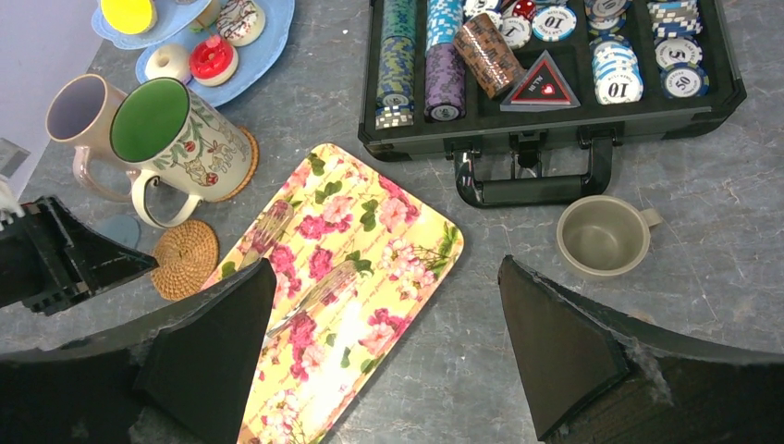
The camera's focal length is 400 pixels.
In the left-right direction, the small beige cup at pixel x=603, y=231 is displaced from the claw by 7.6 inches right.
To reach the woven coaster at pixel x=186, y=252, the hand has to go left.
The axial distance from the jaws to the green-lined mug at pixel x=175, y=139 is 9.0 inches.
